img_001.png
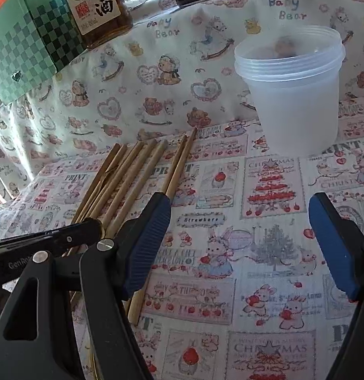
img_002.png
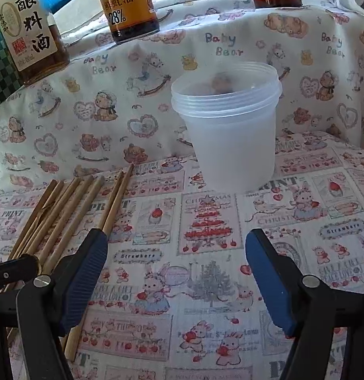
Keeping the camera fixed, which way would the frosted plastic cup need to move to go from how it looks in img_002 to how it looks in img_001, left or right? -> right
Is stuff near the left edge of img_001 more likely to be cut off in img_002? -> yes
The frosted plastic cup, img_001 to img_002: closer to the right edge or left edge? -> left edge
